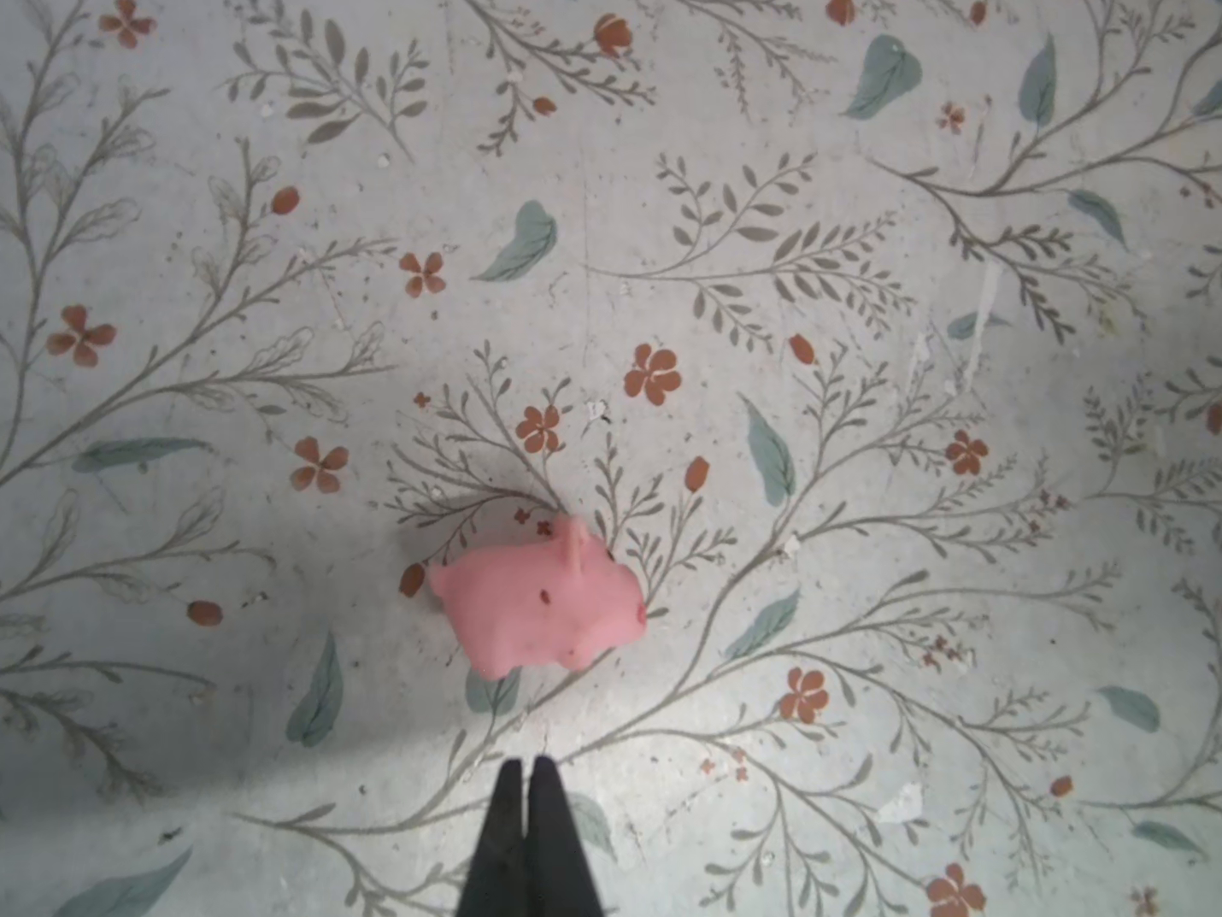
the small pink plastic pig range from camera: 12.3 cm
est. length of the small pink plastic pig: 4.1 cm
